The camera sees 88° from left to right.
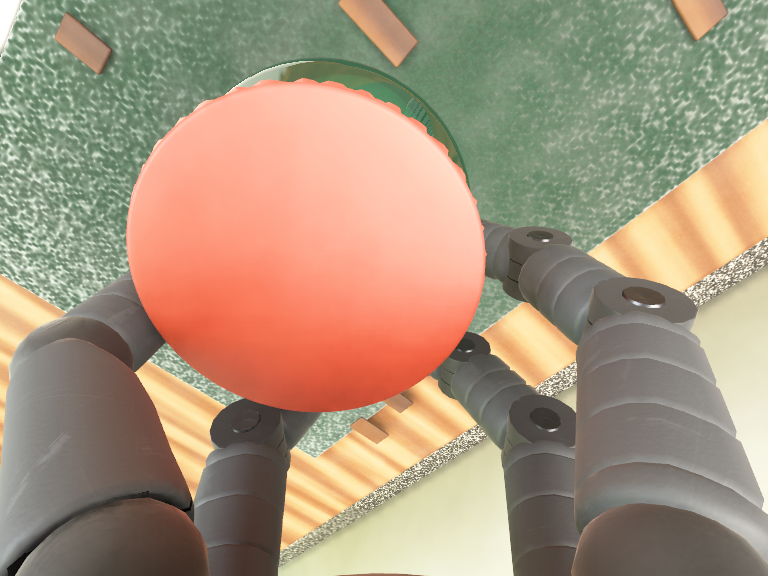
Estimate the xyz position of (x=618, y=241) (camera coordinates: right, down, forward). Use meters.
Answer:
(0.191, -0.038, 0.322)

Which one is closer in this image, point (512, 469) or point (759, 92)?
point (512, 469)

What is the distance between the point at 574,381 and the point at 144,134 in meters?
1.405

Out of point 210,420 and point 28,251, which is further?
point 210,420

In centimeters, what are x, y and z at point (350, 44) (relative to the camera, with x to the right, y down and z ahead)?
(-2.1, -15.4, 25.1)

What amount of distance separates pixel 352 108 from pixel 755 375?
4.304 ft

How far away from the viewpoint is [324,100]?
0.062m

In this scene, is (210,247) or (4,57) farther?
(4,57)

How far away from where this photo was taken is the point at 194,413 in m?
0.431

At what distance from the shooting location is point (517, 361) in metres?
0.386

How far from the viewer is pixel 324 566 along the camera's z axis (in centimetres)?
173.5

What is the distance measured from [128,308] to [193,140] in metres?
0.041

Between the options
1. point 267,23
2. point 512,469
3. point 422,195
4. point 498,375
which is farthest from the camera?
point 267,23

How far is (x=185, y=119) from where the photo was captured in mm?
63

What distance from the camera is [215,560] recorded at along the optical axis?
0.235ft

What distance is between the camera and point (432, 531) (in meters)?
1.414

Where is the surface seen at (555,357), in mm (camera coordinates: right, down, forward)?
(165, 67, 383)

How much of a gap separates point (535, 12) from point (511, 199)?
116mm

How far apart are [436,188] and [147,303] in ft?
0.195

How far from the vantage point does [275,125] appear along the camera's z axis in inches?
2.51

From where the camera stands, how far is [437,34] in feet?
0.813

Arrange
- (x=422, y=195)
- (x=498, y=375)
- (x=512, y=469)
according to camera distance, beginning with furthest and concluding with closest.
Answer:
(x=498, y=375)
(x=512, y=469)
(x=422, y=195)

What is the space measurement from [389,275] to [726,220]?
36.0 cm
